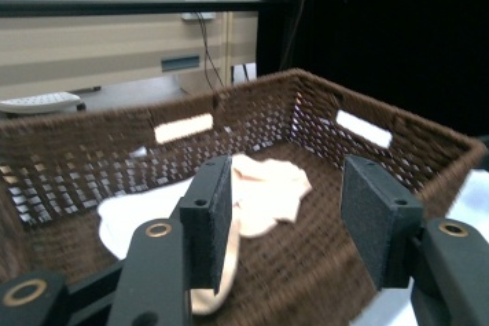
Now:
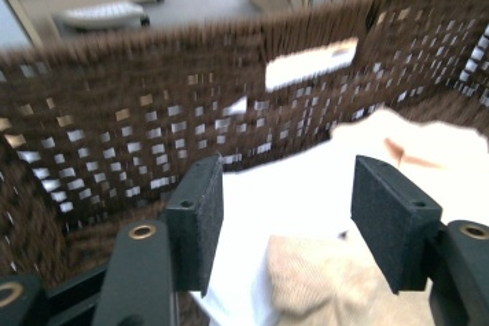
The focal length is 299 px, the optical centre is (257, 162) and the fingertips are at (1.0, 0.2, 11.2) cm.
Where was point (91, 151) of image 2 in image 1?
[47, 177]
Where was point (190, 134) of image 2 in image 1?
[111, 168]
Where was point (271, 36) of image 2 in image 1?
[155, 113]
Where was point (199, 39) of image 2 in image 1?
[114, 115]
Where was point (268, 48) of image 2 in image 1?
[154, 120]
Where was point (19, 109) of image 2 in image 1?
[12, 151]
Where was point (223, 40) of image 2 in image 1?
[128, 116]
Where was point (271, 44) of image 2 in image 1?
[155, 118]
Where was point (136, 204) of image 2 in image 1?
[73, 215]
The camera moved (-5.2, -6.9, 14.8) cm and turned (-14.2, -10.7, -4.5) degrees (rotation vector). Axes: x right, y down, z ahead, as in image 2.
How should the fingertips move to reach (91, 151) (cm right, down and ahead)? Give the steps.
Same point in image 1: (47, 177)
Lens distortion: small
With the camera's turn undone = (47, 177) rotated by (14.2, 10.7, 4.5) degrees = (120, 91)
Disparity in y = 91 - 151 = -60 px
Pixels from centre = 91 - 162 = -71 px
Depth = (focal length * move down - pixels from centre * move ahead) / disparity = (299 * (-6.9) - (-71) * 14.8) / (-60) = (-2063.1 - (-1050.8)) / (-60) = -1012.3 / (-60) = 16.9 cm
Right of the camera = (x - centre x) * depth / focal length = (91 - 257) * 16.9 / 299 = -9.4 cm
Down from the camera = (y - centre y) * depth / focal length = (151 - 162) * 16.9 / 299 = -0.6 cm
From the fingertips = (right, down, depth) - fingertips = (-9.4, -0.6, 16.9) - (1.0, 0.2, 11.2) = (-10.4, -0.8, 5.7) cm
Between the fingers? no
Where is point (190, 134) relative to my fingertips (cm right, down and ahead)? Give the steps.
Same point in image 1: (111, 168)
Lens distortion: small
With the camera's turn undone = (111, 168) rotated by (14.2, 10.7, 4.5) degrees = (175, 86)
Disparity in y = 86 - 134 = -48 px
Pixels from centre = 86 - 162 = -76 px
Depth = (focal length * move down - pixels from centre * move ahead) / disparity = (299 * (-6.9) - (-76) * 14.8) / (-48) = (-2063.1 - (-1124.8)) / (-48) = -938.3 / (-48) = 19.5 cm
Right of the camera = (x - centre x) * depth / focal length = (190 - 257) * 19.5 / 299 = -4.4 cm
Down from the camera = (y - centre y) * depth / focal length = (134 - 162) * 19.5 / 299 = -1.8 cm
From the fingertips = (right, down, depth) - fingertips = (-4.4, -1.8, 19.5) - (1.0, 0.2, 11.2) = (-5.4, -2.0, 8.3) cm
Between the fingers? no
